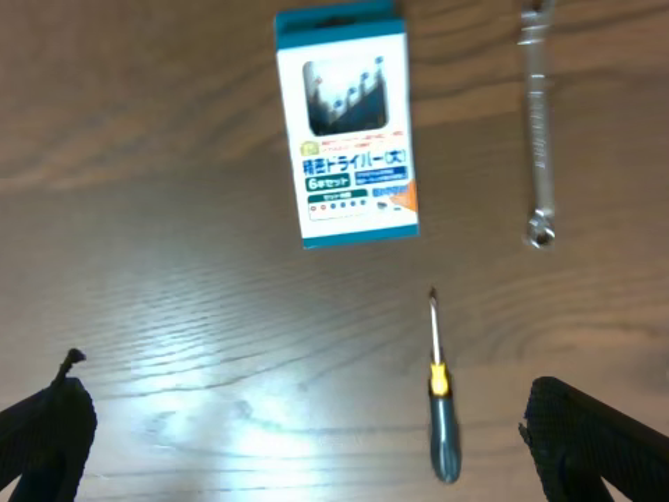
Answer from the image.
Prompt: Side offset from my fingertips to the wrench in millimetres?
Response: 145 mm right

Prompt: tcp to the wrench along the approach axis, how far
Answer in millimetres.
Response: 244 mm

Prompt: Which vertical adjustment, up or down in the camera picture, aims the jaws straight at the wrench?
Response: up

